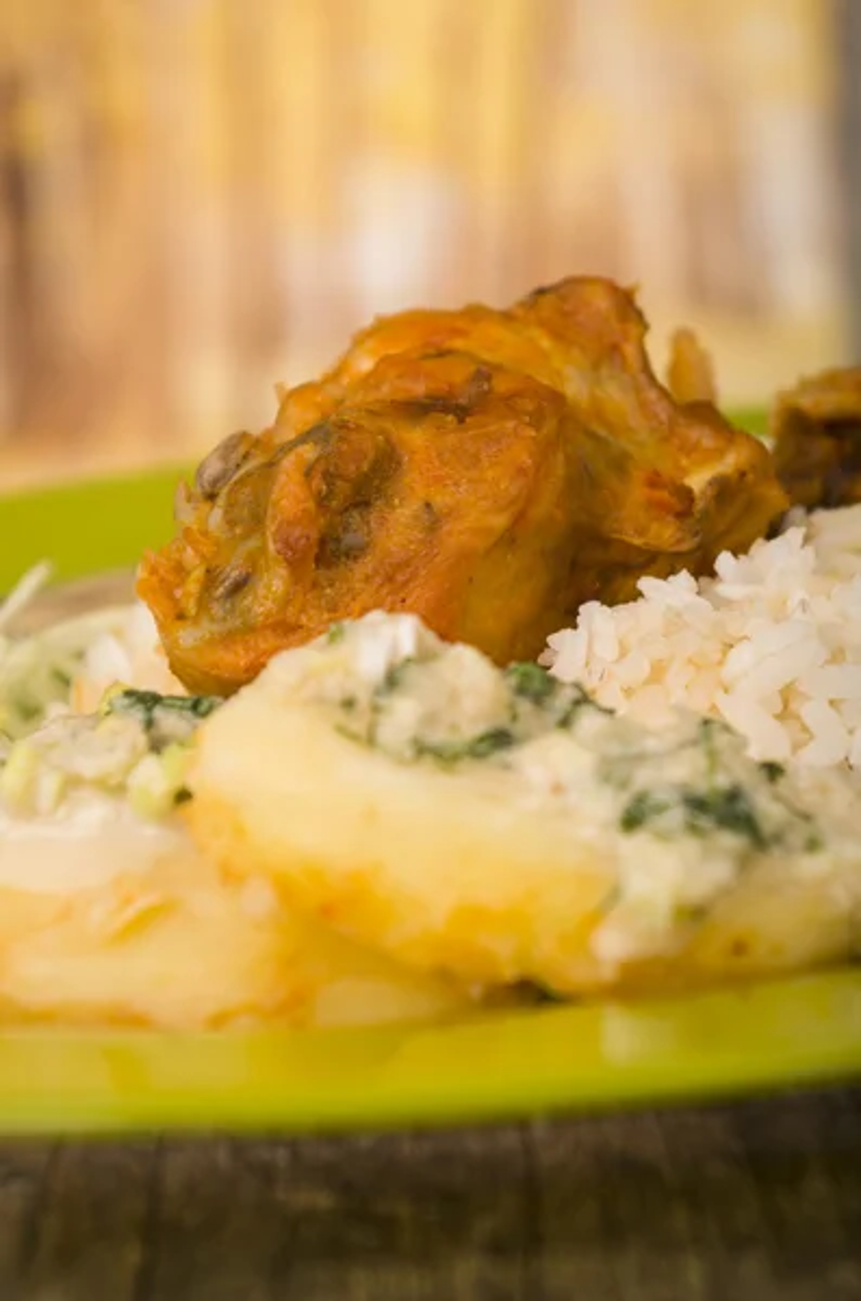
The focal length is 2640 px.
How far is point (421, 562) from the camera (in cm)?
33.8
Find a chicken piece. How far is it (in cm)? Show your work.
Location: (456, 491)
Edges: (139, 577), (721, 417)
Size in the image = sqrt((721 - 139)^2 + (577 - 417)^2) = 604 px
True size: about 8.0 cm
Depth = focal length * true size / size in the image = 2640 * 8.0 / 604 = 35.0 cm
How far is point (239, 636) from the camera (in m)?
0.341
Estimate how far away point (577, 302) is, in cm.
39.1
